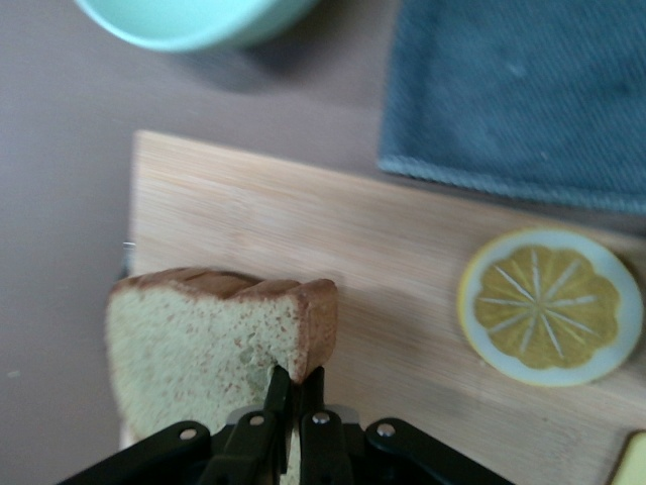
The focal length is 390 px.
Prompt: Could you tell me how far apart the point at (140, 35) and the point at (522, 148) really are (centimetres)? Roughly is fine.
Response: It comes to 15 centimetres.

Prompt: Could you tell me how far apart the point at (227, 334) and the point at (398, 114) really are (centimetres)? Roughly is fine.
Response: It comes to 11 centimetres.

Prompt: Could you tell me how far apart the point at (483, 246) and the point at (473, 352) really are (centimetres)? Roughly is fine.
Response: It comes to 4 centimetres.

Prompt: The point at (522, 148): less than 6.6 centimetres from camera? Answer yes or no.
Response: No

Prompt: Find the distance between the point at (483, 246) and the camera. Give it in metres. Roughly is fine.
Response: Roughly 0.15 metres.

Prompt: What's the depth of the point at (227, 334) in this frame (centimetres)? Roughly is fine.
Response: 16 centimetres from the camera.

